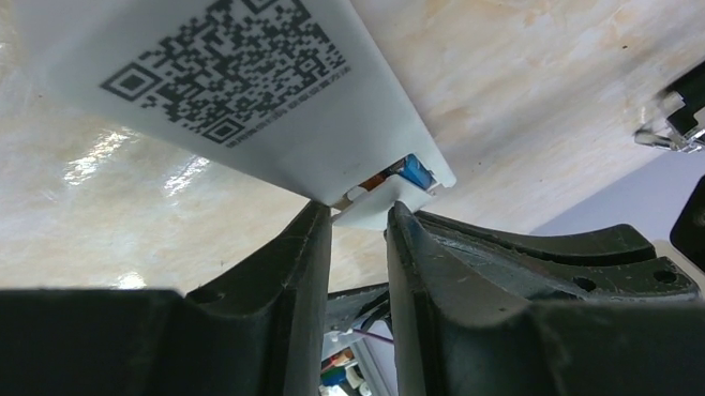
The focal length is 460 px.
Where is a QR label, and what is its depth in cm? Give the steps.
Pixel: (249, 60)
Edges: (166, 118), (311, 16)
Span in the image = √((311 − 166)² + (118 − 16)²) = 177 px
Physical span ≈ 2.5 cm
Depth = focal length × physical span ÷ span in the image = 460 × 2.5 ÷ 177 = 6.5 cm
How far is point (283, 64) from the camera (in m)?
0.068
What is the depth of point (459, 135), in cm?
19.6
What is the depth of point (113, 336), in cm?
3.2
